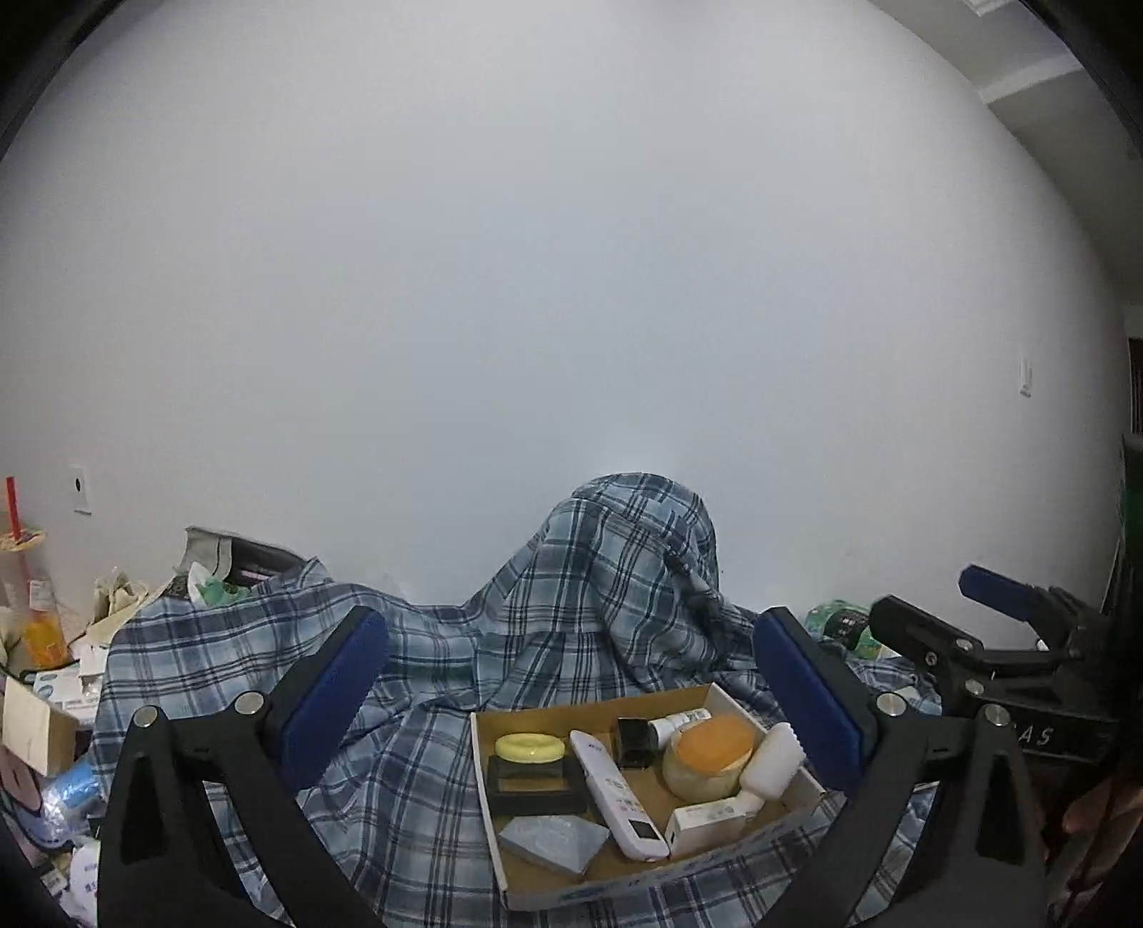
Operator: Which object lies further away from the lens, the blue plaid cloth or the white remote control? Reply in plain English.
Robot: The farther one is the blue plaid cloth.
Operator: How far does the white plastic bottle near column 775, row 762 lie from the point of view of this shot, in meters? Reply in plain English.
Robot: Somewhere near 0.249 m.
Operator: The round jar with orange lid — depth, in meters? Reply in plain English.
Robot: Its depth is about 0.267 m.
